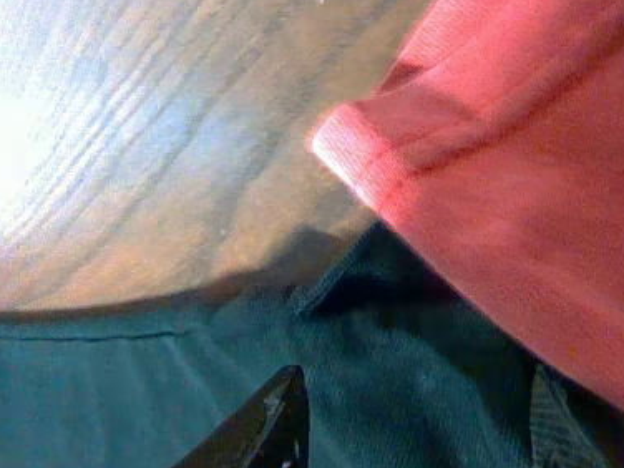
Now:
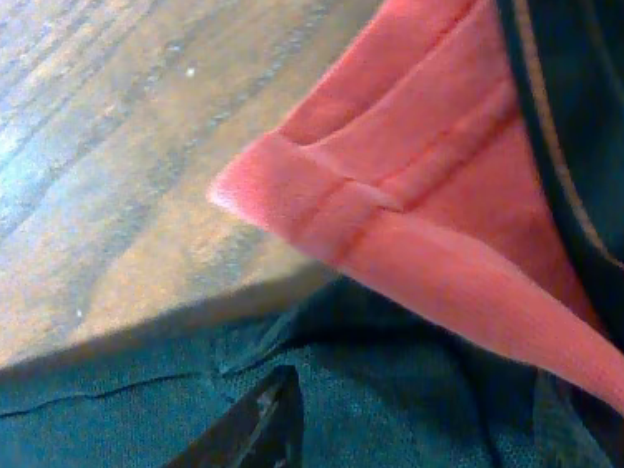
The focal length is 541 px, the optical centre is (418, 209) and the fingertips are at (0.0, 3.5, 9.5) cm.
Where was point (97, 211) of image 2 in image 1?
[240, 137]
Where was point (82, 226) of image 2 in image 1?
[228, 151]
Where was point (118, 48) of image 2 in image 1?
out of view
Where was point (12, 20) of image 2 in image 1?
out of view
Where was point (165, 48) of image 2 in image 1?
out of view
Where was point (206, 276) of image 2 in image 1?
[328, 200]
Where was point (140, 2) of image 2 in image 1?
out of view
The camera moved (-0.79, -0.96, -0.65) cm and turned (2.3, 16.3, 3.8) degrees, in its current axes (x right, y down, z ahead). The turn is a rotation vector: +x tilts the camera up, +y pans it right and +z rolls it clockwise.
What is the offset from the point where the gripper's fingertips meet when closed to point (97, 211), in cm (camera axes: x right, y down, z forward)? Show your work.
In image 1: (240, 137)
Lens distortion: small
With the camera's turn undone = (240, 137) rotated by (-2.3, -16.3, -3.8) degrees = (43, 169)
Parallax in x = 43 − 97 = -54 px
Pixels from centre = 43 − 418 = -375 px
Depth = (focal length × move right − pixels from centre × move ahead) / parallax = (541 × (-0.79) − (-375) × (-0.65)) / (-54) = (-427.39 − 243.75) / (-54) = -671.14 / (-54) = 12.4 cm
Right of the camera = (x − centre x) × depth / focal length = (97 − 418) × 12.4 / 541 = -7.4 cm
Down from the camera = (y − centre y) × depth / focal length = (211 − 209) × 12.4 / 541 = 0.0 cm
From the fingertips = (right, down, depth) − fingertips = (-7.4, 0.0, 12.4) − (0.0, 3.5, 9.5) = (-7.4, -3.5, 2.9) cm
Is that point where the fingertips would close? no
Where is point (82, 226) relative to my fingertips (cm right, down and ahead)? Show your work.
In image 1: (228, 151)
Lens distortion: small
With the camera's turn undone = (228, 151) rotated by (-2.3, -16.3, -3.8) degrees = (28, 186)
Parallax in x = 28 − 82 = -54 px
Pixels from centre = 28 − 418 = -390 px
Depth = (focal length × move right − pixels from centre × move ahead) / parallax = (541 × (-0.79) − (-390) × (-0.65)) / (-54) = (-427.39 − 253.5) / (-54) = -680.89 / (-54) = 12.6 cm
Right of the camera = (x − centre x) × depth / focal length = (82 − 418) × 12.6 / 541 = -7.8 cm
Down from the camera = (y − centre y) × depth / focal length = (226 − 209) × 12.6 / 541 = 0.4 cm
From the fingertips = (right, down, depth) − fingertips = (-7.8, 0.4, 12.6) − (0.0, 3.5, 9.5) = (-7.8, -3.1, 3.1) cm
Is that point where the fingertips would close? no
